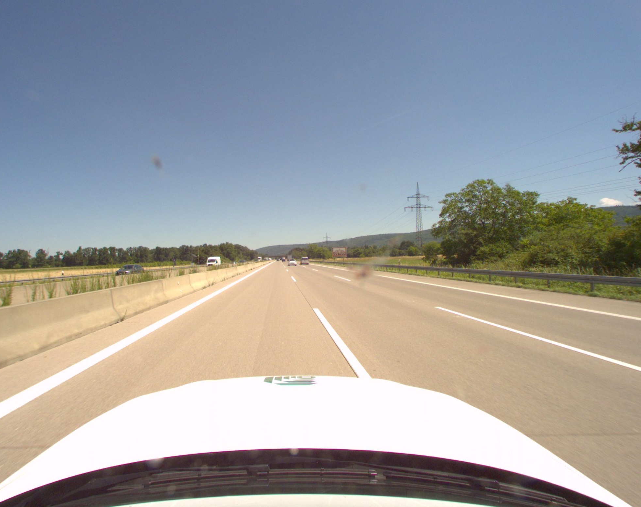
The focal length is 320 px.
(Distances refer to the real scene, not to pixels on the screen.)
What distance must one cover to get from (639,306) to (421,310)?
6.55 metres

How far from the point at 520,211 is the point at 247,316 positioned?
3566cm

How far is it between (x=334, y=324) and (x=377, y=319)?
122cm

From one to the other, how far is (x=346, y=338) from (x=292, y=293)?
839cm

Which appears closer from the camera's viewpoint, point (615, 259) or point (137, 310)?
point (137, 310)

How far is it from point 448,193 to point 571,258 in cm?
1782

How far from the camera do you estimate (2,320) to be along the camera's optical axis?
4.35 metres

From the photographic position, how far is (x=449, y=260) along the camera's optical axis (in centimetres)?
4449

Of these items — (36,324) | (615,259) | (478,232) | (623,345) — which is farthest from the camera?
(478,232)

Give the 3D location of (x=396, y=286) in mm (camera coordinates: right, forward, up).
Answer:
(3810, 17077, -1712)

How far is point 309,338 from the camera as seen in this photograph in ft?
19.9

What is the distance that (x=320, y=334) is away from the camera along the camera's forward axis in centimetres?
640

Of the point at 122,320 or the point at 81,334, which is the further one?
the point at 122,320

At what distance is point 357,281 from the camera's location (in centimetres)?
2079

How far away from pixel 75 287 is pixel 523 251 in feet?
116

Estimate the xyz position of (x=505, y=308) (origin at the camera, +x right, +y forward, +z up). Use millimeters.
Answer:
(5382, 10066, -1599)

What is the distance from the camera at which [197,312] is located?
8.81 meters

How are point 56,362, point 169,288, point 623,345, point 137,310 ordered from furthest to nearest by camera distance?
1. point 169,288
2. point 137,310
3. point 623,345
4. point 56,362

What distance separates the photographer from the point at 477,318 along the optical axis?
8280 millimetres

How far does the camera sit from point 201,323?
24.5 feet

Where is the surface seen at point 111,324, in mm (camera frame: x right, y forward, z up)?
(-4986, 7013, -1661)

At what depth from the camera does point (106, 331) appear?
254 inches
